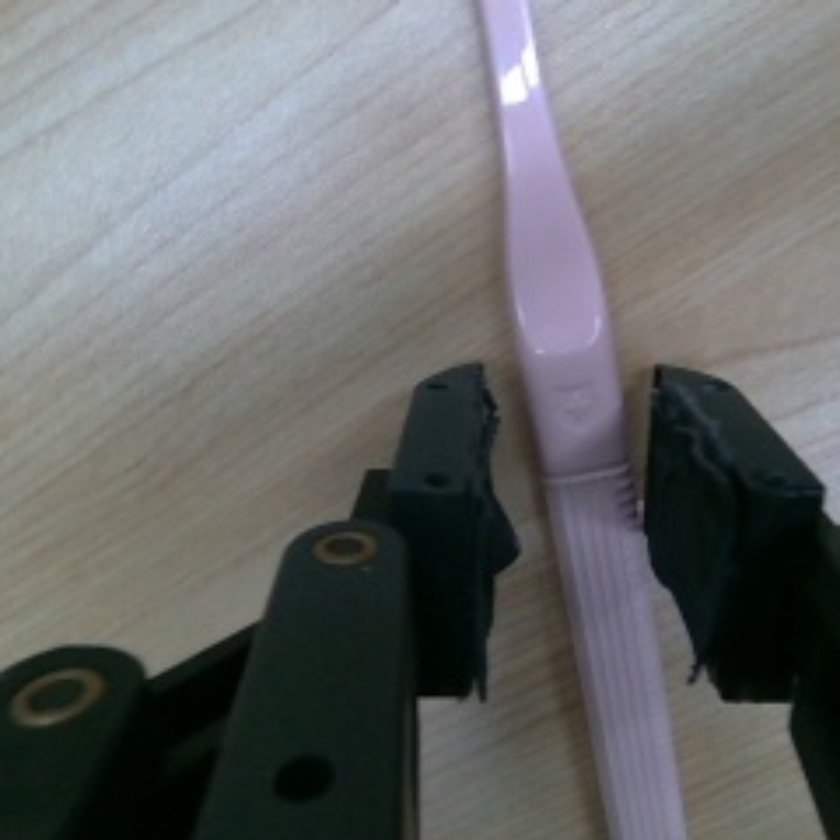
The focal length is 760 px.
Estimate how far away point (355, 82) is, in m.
0.093
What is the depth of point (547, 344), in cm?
10.1
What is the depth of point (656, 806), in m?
0.124
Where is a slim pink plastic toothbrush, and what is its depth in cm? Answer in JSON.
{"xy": [568, 355], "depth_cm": 10.1}
